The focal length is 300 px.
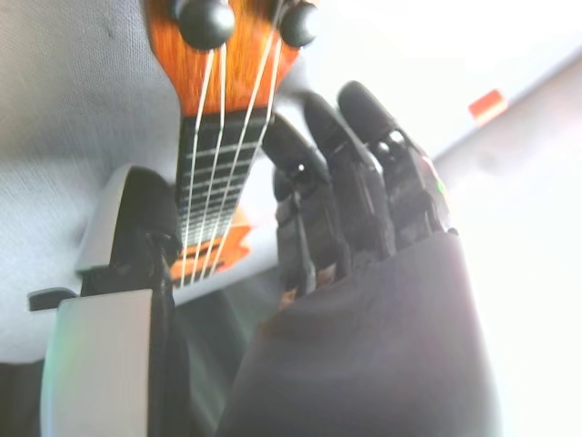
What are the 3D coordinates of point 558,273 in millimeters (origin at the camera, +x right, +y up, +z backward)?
(340, -56, -406)

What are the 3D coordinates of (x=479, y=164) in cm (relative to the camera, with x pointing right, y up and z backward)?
(24.5, 9.9, -43.6)

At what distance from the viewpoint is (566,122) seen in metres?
0.340

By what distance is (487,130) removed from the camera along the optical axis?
1.361 feet

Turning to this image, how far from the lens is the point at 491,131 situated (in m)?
0.411

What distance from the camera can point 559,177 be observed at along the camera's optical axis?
1.202 ft

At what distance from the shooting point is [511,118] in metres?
0.386

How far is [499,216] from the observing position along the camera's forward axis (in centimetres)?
43.7

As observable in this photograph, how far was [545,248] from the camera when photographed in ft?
1.342

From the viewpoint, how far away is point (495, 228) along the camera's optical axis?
448 millimetres

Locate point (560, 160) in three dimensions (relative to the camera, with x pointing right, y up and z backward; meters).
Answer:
(0.303, 0.087, -0.359)

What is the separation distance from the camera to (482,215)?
455mm
